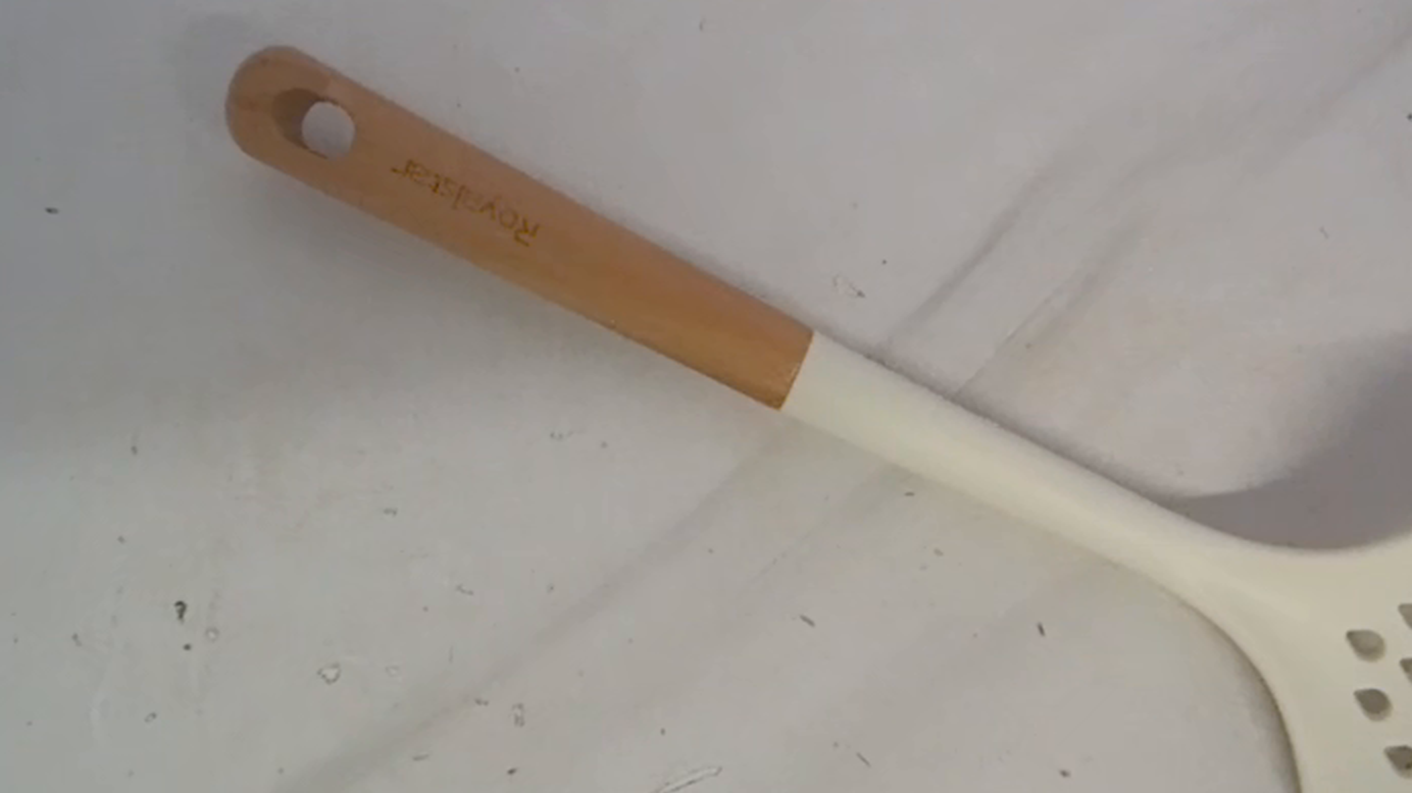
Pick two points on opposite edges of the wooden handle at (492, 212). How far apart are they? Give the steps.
Physical size ≈ 12.3 cm
Edge pixels: (231, 82), (799, 366)
Size in the image = √((799 − 231)² + (366 − 82)²) = 635 px
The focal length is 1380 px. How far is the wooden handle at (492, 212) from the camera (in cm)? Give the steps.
Distance = focal length × physical size ÷ size in the image = 1380 × 12.3 ÷ 635 = 26.7 cm
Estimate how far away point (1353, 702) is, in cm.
29.6
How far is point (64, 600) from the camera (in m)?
0.262
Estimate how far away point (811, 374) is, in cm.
28.5
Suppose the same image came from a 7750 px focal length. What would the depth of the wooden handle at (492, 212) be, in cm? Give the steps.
Distance = focal length × physical size ÷ size in the image = 7750 × 12.3 ÷ 635 = 150.1 cm
